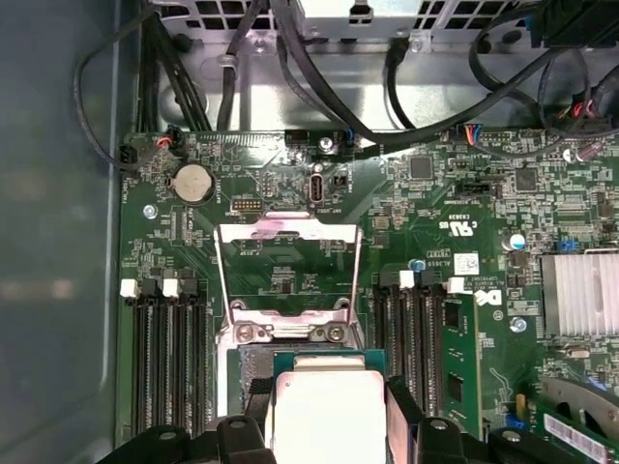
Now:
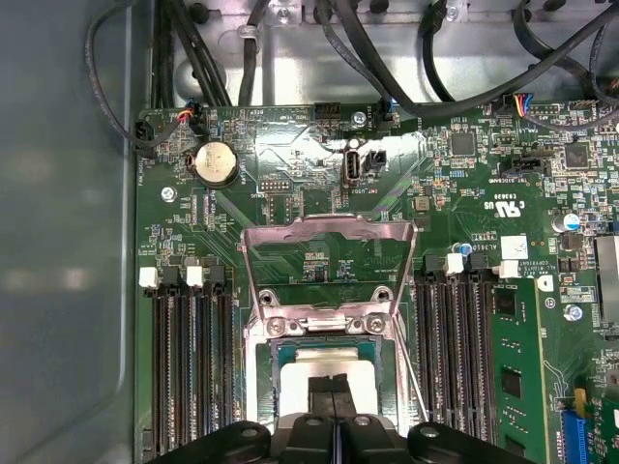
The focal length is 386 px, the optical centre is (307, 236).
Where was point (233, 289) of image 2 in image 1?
[207, 299]
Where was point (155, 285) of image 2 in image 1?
[134, 295]
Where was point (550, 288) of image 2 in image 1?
[499, 302]
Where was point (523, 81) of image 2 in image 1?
[476, 112]
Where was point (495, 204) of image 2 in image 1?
[449, 224]
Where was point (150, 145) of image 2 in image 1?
[133, 167]
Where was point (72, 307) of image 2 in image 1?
[57, 316]
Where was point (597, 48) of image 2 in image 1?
[544, 82]
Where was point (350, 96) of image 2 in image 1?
[320, 121]
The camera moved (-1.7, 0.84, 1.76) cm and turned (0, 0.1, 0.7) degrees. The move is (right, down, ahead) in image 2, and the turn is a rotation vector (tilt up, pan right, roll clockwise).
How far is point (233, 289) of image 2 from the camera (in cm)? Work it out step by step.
Same point in image 1: (207, 299)
Lens distortion: small
With the camera's turn undone = (207, 299) rotated by (0, -0.1, -0.7) degrees = (207, 300)
Shift in x = 207 - 233 = -26 px
Pixels from centre = 207 - 307 = -100 px
Depth = (focal length · move right - pixels from centre · move ahead) / shift = (386 · (-1.7) - (-100) · 1.76) / (-26) = (-656.2 - (-176)) / (-26) = -480.2 / (-26) = 18.5 cm
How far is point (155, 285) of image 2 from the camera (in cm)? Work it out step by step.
Same point in image 1: (134, 295)
Lens distortion: small
With the camera's turn undone = (134, 295) rotated by (0, -0.1, -0.7) degrees = (134, 297)
Shift in x = 134 - 155 = -21 px
Pixels from centre = 134 - 307 = -173 px
Depth = (focal length · move right - pixels from centre · move ahead) / shift = (386 · (-1.7) - (-173) · 1.76) / (-21) = (-656.2 - (-304.48)) / (-21) = -351.72 / (-21) = 16.7 cm
